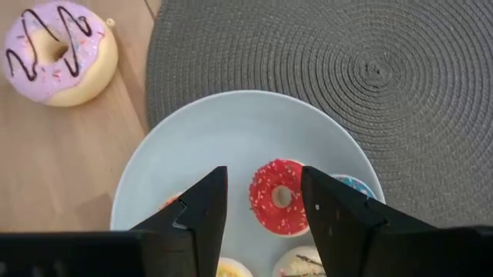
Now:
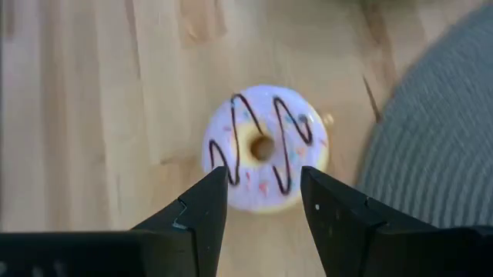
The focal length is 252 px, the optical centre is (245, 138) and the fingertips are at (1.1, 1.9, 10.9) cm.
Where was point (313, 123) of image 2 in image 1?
[91, 20]
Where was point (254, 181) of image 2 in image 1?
[49, 72]
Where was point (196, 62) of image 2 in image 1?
out of view
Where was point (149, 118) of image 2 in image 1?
out of view
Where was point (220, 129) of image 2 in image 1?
[14, 38]
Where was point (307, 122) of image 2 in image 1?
[86, 20]
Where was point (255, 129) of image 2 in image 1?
[48, 35]
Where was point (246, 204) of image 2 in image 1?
[45, 92]
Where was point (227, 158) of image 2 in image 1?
[23, 60]
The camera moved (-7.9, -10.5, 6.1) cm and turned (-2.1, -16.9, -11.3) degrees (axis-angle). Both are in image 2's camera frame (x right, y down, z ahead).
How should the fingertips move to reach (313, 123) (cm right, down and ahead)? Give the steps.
Same point in image 1: (91, 20)
Lens distortion: small
Without the rotation = (91, 20) rotated by (2.1, 16.9, 11.3) degrees = (201, 3)
Disparity in y = 3 - 123 = -120 px
Pixels from centre = 3 - 138 = -135 px
Depth = (focal length * move down - pixels from centre * move ahead) / disparity = (252 * (-10.5) - (-135) * 6.1) / (-120) = (-2646 - (-823.5)) / (-120) = -1822.5 / (-120) = 15.2 cm
Right of the camera = (x - centre x) * depth / focal length = (313 - 245) * 15.2 / 252 = 4.1 cm
Down from the camera = (y - centre y) * depth / focal length = (123 - 138) * 15.2 / 252 = -0.9 cm
From the fingertips = (right, down, depth) - fingertips = (4.1, -0.9, 15.2) - (1.1, 1.9, 10.9) = (3.0, -2.8, 4.3) cm
Is that point where the fingertips would close? no
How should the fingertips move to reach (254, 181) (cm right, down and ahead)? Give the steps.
Same point in image 1: (49, 72)
Lens distortion: small
Without the rotation = (49, 72) rotated by (2.1, 16.9, 11.3) degrees = (161, 47)
Disparity in y = 47 - 181 = -134 px
Pixels from centre = 47 - 138 = -91 px
Depth = (focal length * move down - pixels from centre * move ahead) / disparity = (252 * (-10.5) - (-91) * 6.1) / (-134) = (-2646 - (-555.1)) / (-134) = -2090.9 / (-134) = 15.6 cm
Right of the camera = (x - centre x) * depth / focal length = (254 - 245) * 15.6 / 252 = 0.6 cm
Down from the camera = (y - centre y) * depth / focal length = (181 - 138) * 15.6 / 252 = 2.7 cm
From the fingertips = (right, down, depth) - fingertips = (0.6, 2.7, 15.6) - (1.1, 1.9, 10.9) = (-0.5, 0.8, 4.7) cm
Is that point where the fingertips would close? no
